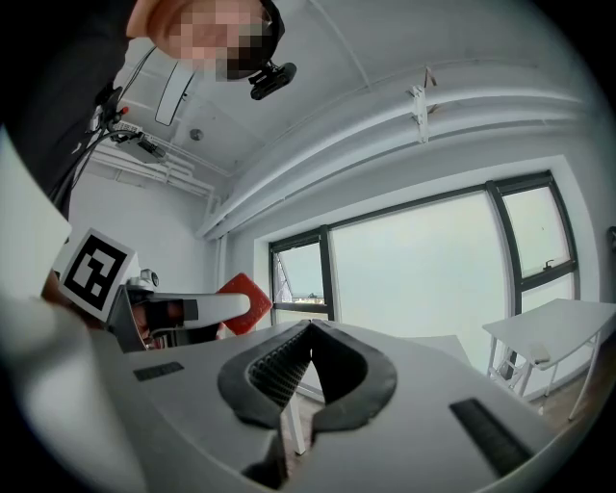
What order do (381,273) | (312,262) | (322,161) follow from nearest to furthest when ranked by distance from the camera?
(322,161), (381,273), (312,262)

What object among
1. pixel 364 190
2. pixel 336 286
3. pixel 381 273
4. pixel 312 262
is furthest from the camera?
pixel 312 262

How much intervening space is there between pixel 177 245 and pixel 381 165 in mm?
2796

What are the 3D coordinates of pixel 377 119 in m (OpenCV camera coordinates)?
(0.355, -0.670, 0.588)

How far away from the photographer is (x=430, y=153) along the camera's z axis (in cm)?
78.6

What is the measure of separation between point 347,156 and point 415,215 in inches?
30.65

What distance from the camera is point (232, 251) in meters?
2.14

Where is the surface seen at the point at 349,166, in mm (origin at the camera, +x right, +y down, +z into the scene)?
(304, -622, 1027)

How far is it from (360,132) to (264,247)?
5.487 feet

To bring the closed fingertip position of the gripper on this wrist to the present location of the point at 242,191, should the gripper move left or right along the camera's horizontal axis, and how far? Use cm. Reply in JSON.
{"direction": "left", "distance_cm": 61.2}

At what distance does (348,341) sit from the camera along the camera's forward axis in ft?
0.24

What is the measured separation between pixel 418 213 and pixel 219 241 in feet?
8.40

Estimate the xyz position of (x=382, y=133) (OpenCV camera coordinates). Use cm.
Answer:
(44.6, -70.1, 71.7)

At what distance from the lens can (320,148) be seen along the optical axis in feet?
2.63

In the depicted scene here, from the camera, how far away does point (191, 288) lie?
1.82 m

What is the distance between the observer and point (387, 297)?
115.5 centimetres

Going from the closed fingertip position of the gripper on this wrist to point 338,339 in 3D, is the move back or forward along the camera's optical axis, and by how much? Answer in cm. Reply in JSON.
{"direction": "back", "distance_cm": 2.8}

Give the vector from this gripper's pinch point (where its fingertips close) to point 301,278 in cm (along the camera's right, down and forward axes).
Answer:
(-10.9, 37.1, 176.9)

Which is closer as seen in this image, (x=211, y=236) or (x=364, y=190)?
(x=364, y=190)

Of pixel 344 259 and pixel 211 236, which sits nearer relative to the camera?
pixel 344 259

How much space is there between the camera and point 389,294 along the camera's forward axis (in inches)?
45.20

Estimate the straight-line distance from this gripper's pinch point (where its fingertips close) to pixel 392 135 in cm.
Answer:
107.7

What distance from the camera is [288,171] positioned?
1102mm

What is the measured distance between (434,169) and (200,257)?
119.00 inches

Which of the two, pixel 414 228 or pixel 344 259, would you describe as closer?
pixel 414 228

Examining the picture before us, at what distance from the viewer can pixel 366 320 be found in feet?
4.01

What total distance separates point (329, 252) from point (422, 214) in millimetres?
933
